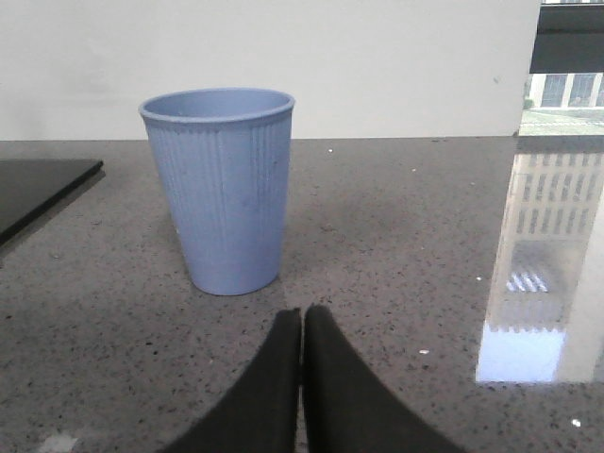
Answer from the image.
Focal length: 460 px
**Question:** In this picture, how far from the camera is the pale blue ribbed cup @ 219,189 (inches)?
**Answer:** Somewhere near 9.2 inches.

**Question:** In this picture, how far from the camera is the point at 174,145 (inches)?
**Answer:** Somewhere near 8.9 inches.

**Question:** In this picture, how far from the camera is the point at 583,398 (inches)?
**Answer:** Somewhere near 7.8 inches.

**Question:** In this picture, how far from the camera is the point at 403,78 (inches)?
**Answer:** Somewhere near 21.5 inches.

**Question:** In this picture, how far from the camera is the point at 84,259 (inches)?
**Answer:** Somewhere near 12.5 inches.

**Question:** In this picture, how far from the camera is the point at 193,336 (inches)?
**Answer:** Somewhere near 9.4 inches.

